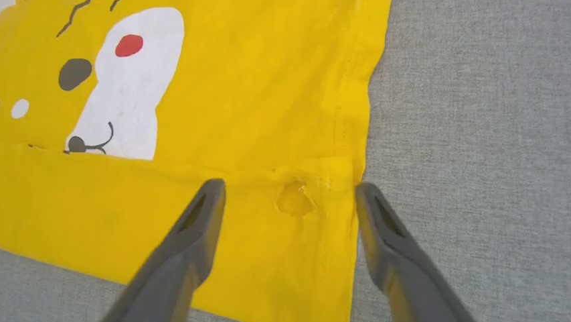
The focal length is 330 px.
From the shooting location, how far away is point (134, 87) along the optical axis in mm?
233

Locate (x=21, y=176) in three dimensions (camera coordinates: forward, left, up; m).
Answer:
(0.238, 0.198, -0.012)

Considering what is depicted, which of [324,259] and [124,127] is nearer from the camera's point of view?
[324,259]

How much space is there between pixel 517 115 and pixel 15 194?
12.93 inches

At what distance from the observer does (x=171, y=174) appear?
204 mm

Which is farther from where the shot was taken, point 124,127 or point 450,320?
point 124,127

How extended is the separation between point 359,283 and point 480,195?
73 mm

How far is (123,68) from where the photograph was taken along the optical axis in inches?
9.49

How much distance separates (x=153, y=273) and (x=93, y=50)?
0.822 feet

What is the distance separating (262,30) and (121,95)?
11.2cm

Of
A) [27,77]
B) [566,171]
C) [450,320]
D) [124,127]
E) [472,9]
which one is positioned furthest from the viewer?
[27,77]

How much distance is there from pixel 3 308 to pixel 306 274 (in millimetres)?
225

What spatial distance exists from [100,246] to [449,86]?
0.228 meters

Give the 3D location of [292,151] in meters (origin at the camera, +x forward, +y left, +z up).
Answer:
(0.184, -0.004, 0.005)

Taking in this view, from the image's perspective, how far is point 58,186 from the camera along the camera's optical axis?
0.226 metres

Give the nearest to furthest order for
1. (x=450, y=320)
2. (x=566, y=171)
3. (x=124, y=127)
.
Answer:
(x=450, y=320)
(x=566, y=171)
(x=124, y=127)

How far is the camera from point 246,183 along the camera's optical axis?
0.622 feet

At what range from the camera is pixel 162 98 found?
22.4 centimetres

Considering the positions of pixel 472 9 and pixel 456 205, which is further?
pixel 472 9

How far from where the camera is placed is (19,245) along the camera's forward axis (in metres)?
0.225

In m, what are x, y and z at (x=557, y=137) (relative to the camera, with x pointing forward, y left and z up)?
(0.159, -0.131, 0.011)

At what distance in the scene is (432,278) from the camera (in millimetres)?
71

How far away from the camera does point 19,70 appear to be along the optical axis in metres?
0.274
